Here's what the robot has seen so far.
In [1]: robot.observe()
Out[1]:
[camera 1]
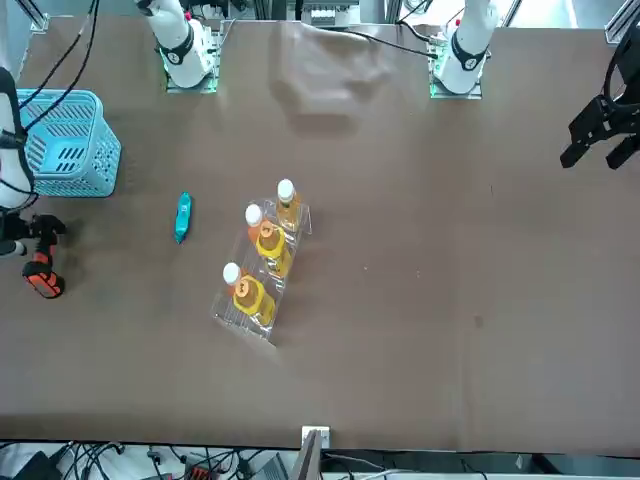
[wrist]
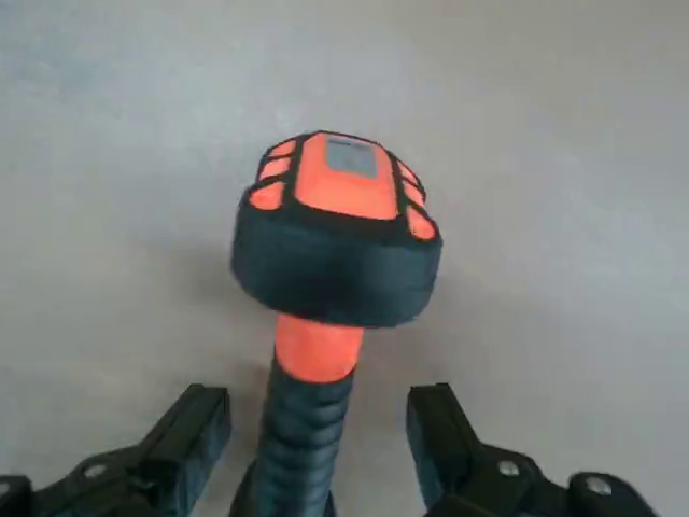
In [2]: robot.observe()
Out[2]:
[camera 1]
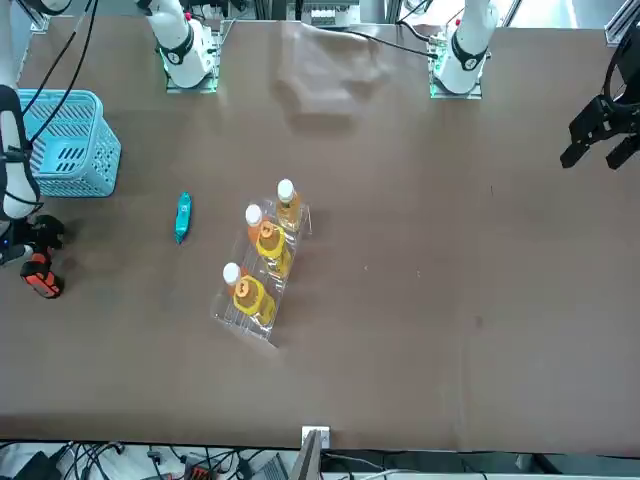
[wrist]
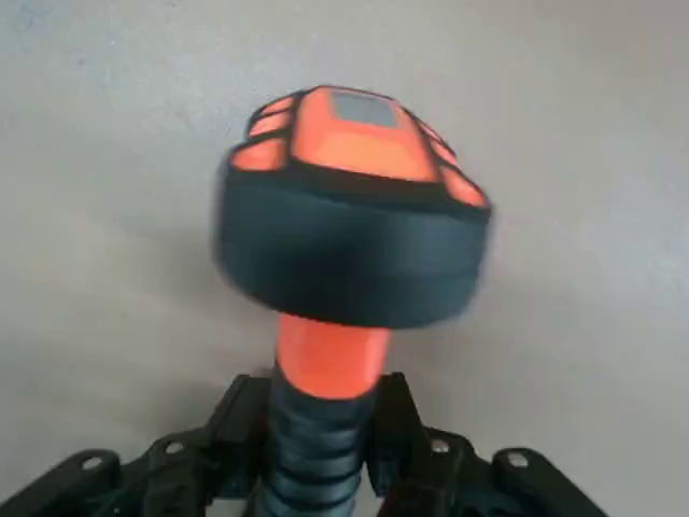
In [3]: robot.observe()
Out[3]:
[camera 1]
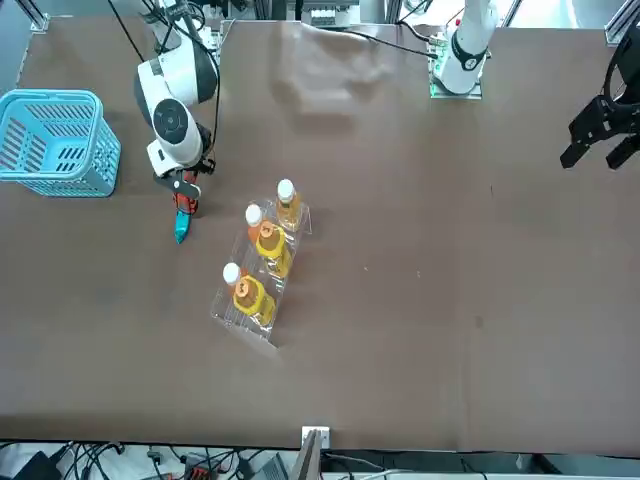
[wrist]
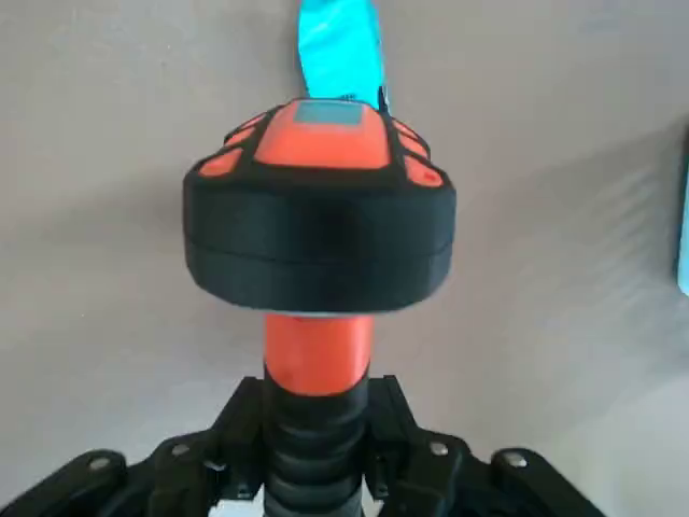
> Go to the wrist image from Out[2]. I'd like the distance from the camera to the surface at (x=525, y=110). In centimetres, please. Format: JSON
{"answer_cm": 17.2}
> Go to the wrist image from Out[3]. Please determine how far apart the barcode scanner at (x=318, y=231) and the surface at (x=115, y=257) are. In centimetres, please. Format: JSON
{"answer_cm": 19.6}
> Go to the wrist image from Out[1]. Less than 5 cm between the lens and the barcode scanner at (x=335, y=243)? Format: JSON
{"answer": false}
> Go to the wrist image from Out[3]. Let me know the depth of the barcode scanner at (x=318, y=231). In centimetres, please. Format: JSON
{"answer_cm": 6.9}
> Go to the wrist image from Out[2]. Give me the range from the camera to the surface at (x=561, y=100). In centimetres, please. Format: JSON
{"answer_cm": 17.3}
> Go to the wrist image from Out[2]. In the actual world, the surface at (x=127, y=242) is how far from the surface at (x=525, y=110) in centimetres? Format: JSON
{"answer_cm": 17.5}
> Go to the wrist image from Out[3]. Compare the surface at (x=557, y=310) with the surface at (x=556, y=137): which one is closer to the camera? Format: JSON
{"answer": "surface at (x=556, y=137)"}
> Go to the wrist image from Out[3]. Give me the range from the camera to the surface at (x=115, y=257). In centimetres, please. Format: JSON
{"answer_cm": 22.4}
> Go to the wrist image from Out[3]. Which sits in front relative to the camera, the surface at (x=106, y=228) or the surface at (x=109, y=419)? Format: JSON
{"answer": "surface at (x=106, y=228)"}
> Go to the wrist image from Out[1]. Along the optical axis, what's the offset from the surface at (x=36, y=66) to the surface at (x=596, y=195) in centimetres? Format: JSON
{"answer_cm": 3.1}
